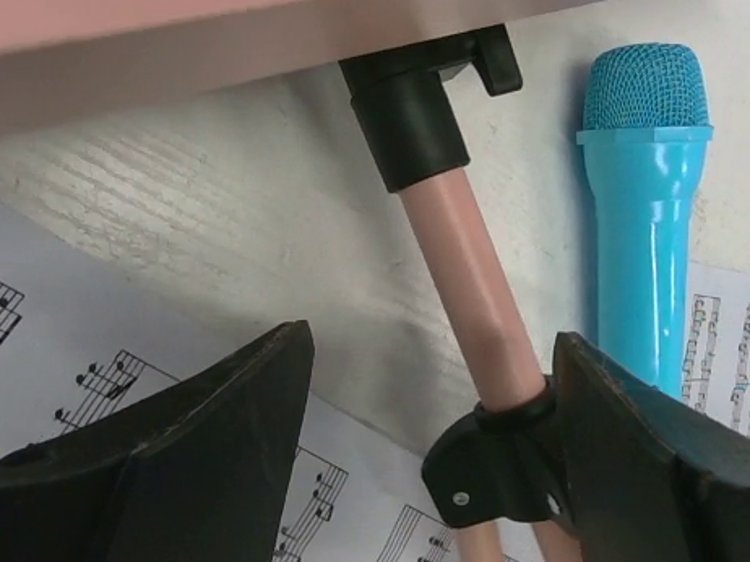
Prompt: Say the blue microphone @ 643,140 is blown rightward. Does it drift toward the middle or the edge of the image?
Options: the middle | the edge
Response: the edge

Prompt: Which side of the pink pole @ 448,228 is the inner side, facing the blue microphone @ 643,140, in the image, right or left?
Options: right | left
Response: right

